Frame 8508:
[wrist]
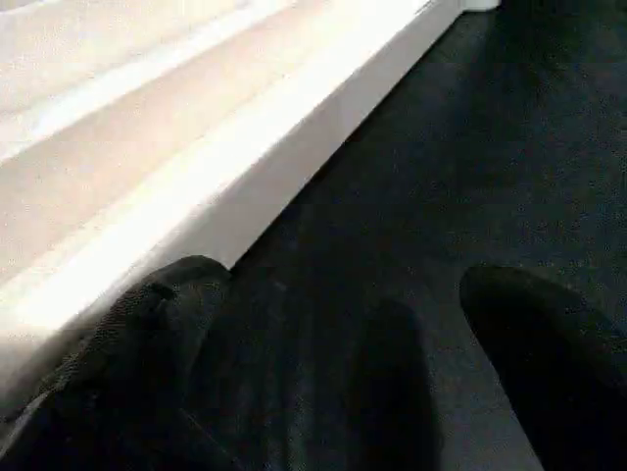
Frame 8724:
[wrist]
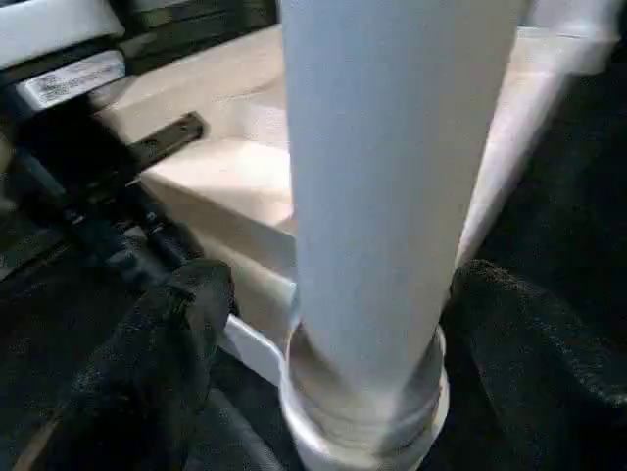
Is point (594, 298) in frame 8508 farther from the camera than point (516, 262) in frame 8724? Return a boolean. False
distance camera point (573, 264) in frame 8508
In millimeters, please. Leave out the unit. 160
